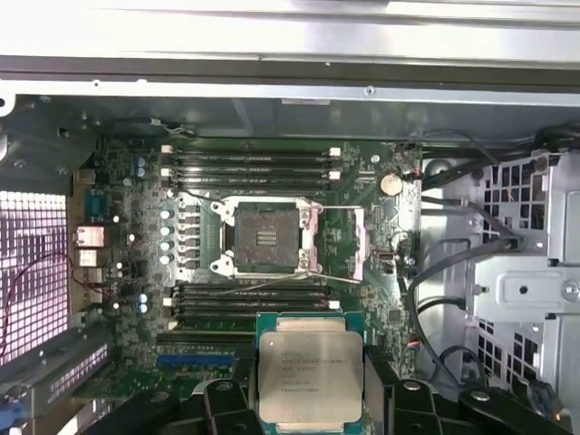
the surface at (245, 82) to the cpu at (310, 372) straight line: 14 centimetres
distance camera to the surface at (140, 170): 32 centimetres
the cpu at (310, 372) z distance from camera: 14 centimetres
